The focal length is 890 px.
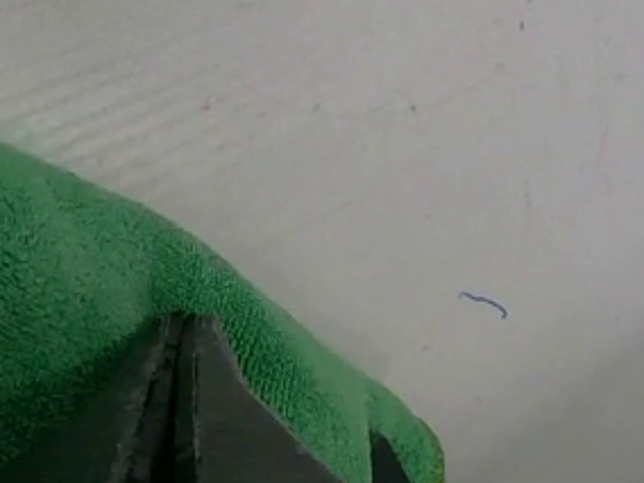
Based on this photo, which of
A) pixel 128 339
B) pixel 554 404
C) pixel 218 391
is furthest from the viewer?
pixel 554 404

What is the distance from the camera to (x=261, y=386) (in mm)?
153

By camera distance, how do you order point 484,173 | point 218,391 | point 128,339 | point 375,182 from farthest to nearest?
point 484,173, point 375,182, point 128,339, point 218,391

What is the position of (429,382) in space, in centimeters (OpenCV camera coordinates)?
(2.9, 3.8, 25.1)

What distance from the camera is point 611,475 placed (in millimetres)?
330

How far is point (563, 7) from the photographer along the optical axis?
0.256 meters

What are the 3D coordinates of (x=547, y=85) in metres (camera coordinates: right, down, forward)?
(0.064, -0.045, 0.259)

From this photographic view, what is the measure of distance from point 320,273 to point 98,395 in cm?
11.4

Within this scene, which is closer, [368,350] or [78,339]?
[78,339]

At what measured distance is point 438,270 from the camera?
0.244 metres

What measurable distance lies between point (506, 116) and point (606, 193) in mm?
60

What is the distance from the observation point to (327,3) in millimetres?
198

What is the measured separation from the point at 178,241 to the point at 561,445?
0.196 meters

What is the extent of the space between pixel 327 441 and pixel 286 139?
7.1cm

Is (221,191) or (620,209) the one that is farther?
(620,209)

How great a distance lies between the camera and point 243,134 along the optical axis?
0.191 meters

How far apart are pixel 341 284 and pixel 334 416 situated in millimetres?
62

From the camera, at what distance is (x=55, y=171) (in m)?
0.138

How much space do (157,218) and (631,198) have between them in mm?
199

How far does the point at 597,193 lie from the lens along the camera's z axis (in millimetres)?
287

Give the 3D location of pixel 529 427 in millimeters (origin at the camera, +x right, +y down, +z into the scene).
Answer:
(64, 58, 289)

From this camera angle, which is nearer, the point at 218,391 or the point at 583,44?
the point at 218,391

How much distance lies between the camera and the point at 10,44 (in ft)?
0.498
